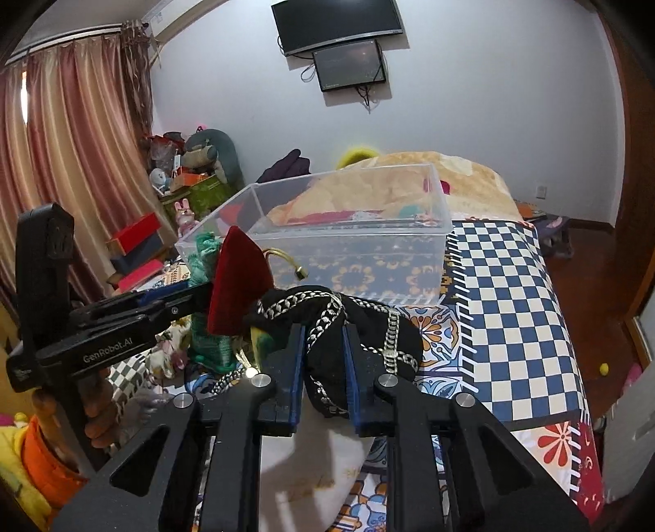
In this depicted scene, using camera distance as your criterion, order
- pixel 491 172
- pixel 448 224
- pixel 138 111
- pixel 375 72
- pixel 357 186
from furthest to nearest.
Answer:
pixel 138 111 > pixel 375 72 > pixel 491 172 > pixel 357 186 > pixel 448 224

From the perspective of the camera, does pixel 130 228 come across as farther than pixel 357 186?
Yes

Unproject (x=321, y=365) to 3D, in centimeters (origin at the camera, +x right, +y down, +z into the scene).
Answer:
(0.1, 4.2, 10.8)

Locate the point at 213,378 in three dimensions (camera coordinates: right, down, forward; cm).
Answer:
(-8.9, 8.9, 18.4)

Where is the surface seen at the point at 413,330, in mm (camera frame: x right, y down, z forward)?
(54, 34, 138)

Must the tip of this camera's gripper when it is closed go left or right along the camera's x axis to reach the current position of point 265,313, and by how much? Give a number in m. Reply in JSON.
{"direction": "left", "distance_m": 0.032}

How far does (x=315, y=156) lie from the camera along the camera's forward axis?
5.216 feet

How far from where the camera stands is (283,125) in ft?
4.938

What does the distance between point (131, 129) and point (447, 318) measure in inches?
93.24

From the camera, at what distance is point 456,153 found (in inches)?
50.46

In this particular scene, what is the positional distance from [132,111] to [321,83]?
1.597 meters

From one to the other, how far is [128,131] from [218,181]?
0.970 m

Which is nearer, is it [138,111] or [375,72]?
[375,72]

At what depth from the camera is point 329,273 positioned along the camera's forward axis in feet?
0.657

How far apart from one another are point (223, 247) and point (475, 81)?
65.69 inches

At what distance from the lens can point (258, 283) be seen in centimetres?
18.6

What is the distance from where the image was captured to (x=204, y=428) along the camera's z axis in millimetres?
62

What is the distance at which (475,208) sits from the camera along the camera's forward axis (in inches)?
22.02

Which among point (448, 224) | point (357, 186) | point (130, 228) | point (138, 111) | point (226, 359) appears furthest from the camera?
point (138, 111)

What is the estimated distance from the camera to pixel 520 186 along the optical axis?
122.2 cm

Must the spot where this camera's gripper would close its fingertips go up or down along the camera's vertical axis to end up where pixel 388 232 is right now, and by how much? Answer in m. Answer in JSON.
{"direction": "up", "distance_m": 0.062}

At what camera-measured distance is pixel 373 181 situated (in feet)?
0.961

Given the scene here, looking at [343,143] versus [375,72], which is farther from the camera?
[343,143]

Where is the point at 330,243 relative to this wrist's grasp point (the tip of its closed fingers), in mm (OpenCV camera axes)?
(6, -56, 49)

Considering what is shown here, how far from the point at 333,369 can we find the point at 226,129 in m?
2.007

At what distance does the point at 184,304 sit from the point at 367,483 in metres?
0.160

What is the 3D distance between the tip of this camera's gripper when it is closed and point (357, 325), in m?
0.020
